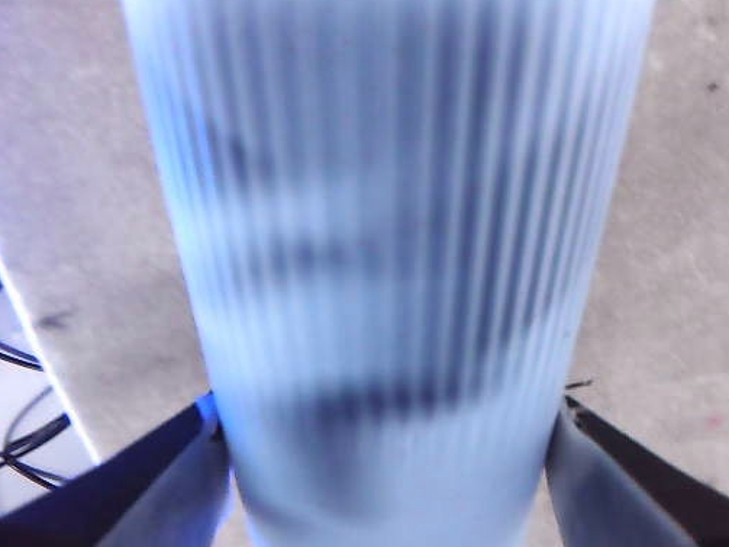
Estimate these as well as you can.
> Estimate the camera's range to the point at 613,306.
26.8 centimetres
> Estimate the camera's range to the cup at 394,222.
7.1 centimetres
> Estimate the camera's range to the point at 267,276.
7.8 centimetres
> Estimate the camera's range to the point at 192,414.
11.4 centimetres
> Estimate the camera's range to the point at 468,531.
10.4 centimetres
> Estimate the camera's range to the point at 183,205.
8.1 centimetres
